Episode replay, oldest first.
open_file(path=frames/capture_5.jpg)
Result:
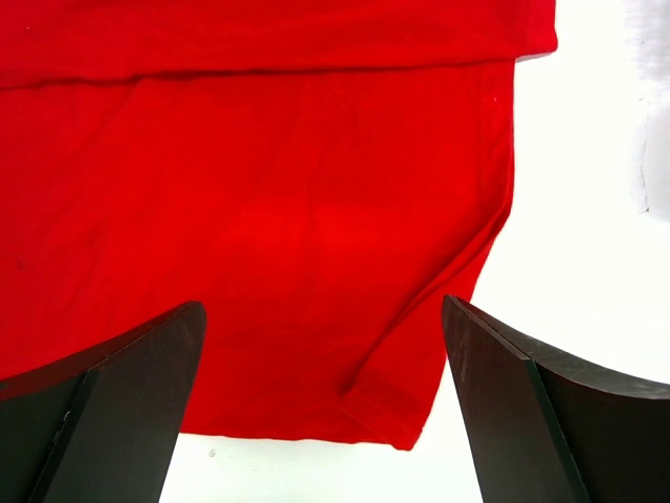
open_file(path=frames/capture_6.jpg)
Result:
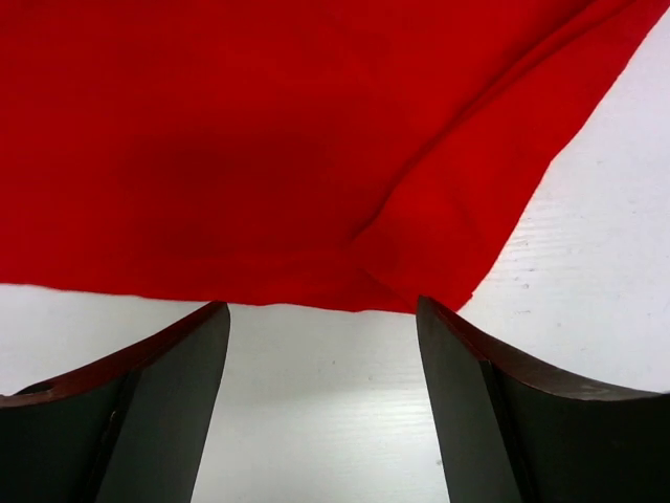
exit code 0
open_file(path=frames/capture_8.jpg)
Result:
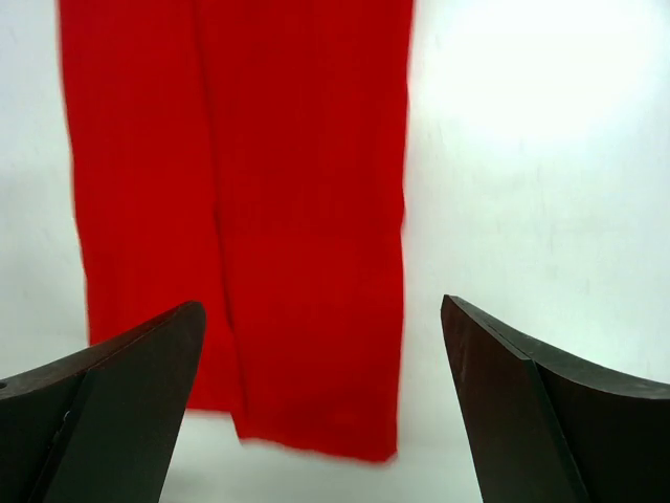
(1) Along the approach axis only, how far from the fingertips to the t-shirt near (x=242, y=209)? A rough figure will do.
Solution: Approximately 12 cm.
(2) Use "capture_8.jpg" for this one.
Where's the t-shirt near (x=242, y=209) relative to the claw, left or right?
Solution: Left.
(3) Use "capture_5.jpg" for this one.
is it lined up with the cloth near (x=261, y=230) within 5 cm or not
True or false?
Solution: False.
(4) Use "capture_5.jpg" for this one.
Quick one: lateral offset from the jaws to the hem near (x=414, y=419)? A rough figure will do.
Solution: I'd say 6 cm to the right.
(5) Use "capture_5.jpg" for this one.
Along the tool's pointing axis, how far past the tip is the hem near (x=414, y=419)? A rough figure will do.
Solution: Looks like 1 cm.
